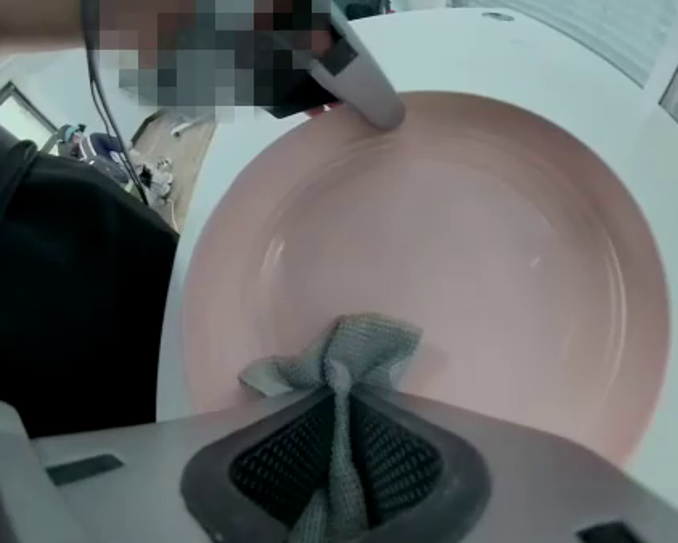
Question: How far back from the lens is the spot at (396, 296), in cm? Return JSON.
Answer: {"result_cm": 13.1}

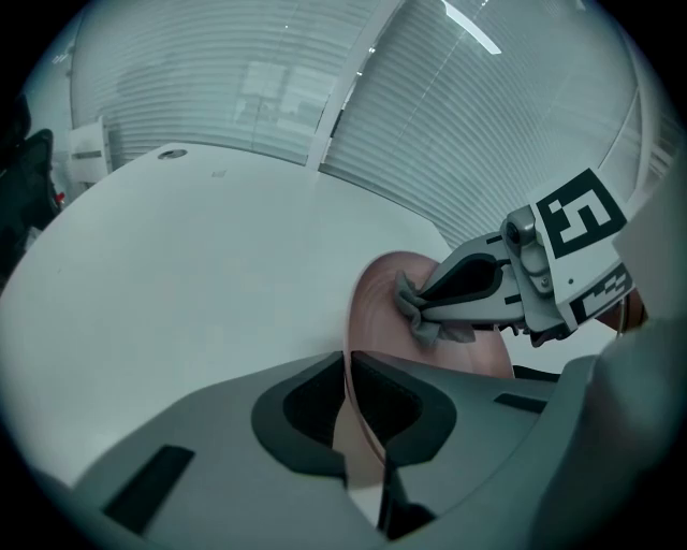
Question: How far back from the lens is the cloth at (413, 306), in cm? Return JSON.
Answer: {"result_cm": 16.0}

